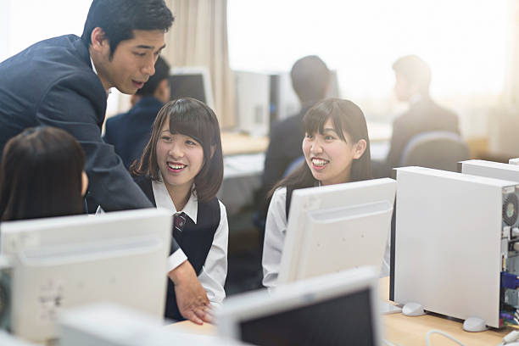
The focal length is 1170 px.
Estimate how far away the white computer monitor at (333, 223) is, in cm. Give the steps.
Edge pixels: (282, 237), (390, 237)
True size: about 23.6 cm
Size in the image = 390 - 282 = 108 px
Distance = focal length * true size / size in the image = 1170 * 23.6 / 108 = 255.7 cm
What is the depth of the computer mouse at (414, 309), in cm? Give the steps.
Edge pixels: (401, 309), (424, 309)
True size: about 5.6 cm
Size in the image = 424 - 401 = 23 px
Distance = focal length * true size / size in the image = 1170 * 5.6 / 23 = 284.9 cm
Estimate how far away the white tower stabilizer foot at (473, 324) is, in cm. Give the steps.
Edge pixels: (462, 325), (486, 325)
True size: about 5.8 cm
Size in the image = 486 - 462 = 24 px
Distance = focal length * true size / size in the image = 1170 * 5.8 / 24 = 282.8 cm
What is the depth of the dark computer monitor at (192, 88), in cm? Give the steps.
Edge pixels: (170, 88), (212, 88)
True size: about 17.3 cm
Size in the image = 212 - 170 = 42 px
Distance = focal length * true size / size in the image = 1170 * 17.3 / 42 = 481.9 cm
